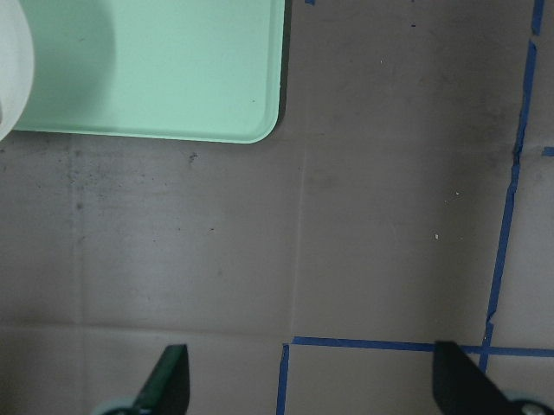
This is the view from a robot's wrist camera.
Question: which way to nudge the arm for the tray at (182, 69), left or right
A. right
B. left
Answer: B.

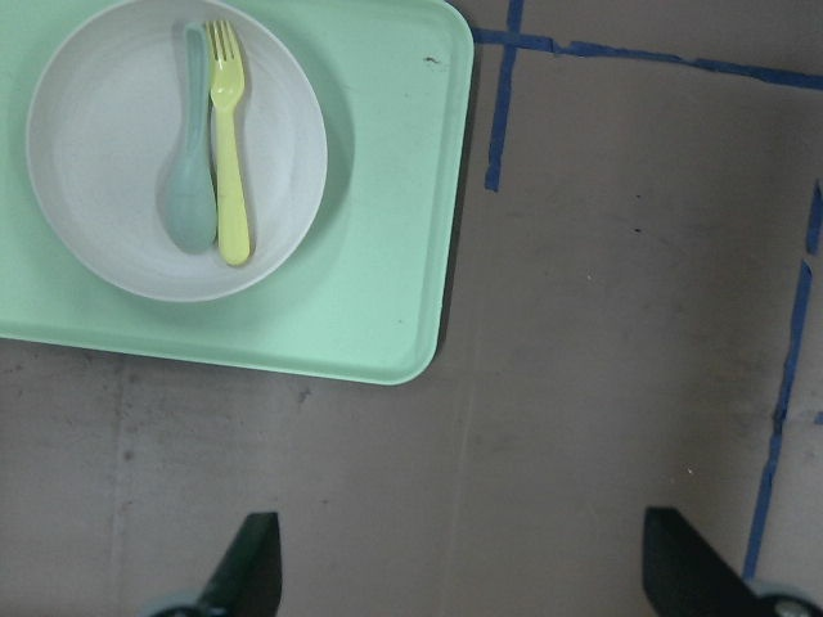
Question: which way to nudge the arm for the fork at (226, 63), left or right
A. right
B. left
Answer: B.

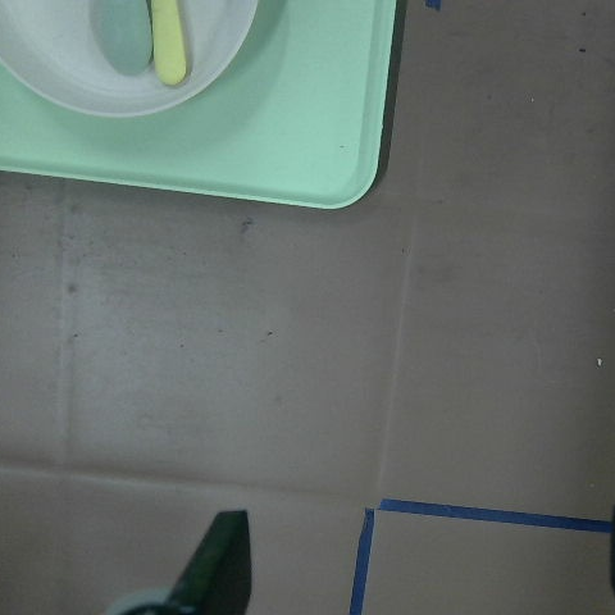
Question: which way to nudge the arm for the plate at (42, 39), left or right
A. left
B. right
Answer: A.

